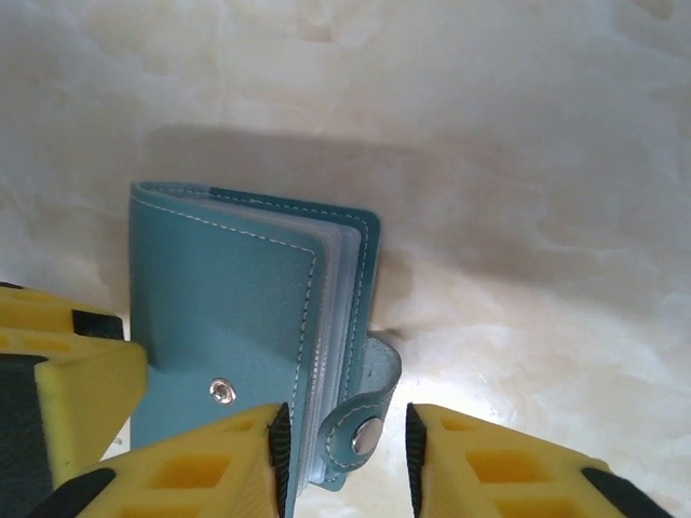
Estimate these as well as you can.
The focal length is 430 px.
Should the camera pan right to bring the small metal snap stud at pixel <221, 391> to the centre of the shot? Answer: No
If each half of the frame held a separate inventory, which half's inventory, right or left, would contain the small metal snap stud at pixel <221, 391>? Answer: Left
